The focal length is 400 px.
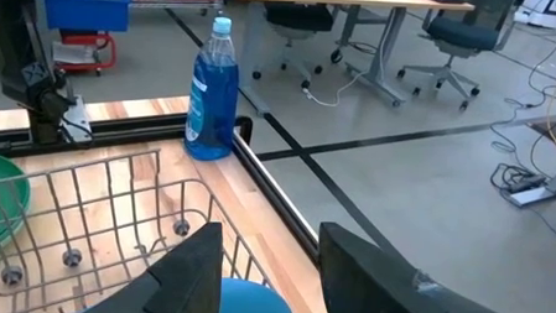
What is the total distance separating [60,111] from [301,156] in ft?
5.66

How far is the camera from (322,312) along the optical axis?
58.1cm

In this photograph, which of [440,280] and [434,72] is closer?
[440,280]

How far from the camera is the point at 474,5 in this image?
3184 mm

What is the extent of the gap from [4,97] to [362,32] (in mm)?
3131

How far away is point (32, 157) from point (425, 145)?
2.48 metres

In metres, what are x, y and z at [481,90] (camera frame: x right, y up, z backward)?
(1.778, 0.579, -3.762)

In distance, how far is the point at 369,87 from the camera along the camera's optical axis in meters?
3.38

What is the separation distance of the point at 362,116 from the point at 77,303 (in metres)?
2.60

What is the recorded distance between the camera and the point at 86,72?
8.813 ft

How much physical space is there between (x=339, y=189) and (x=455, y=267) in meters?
0.64

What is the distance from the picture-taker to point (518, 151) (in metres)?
2.93

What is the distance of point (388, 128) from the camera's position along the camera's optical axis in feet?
9.33

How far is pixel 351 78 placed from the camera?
346.1 cm

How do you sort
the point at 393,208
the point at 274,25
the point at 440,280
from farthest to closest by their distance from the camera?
the point at 274,25 > the point at 393,208 > the point at 440,280

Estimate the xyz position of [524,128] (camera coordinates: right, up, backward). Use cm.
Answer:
(187.2, 21.6, -328.6)

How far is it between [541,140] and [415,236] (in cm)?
180.1

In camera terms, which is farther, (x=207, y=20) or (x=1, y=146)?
(x=207, y=20)

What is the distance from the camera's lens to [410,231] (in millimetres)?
2000

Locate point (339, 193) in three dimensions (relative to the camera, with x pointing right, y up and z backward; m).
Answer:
(0.313, -0.194, -2.128)

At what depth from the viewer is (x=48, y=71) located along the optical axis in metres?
0.67

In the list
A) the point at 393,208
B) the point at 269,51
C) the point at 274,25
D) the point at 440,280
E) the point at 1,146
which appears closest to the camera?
the point at 1,146

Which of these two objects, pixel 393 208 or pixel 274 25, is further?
pixel 274 25
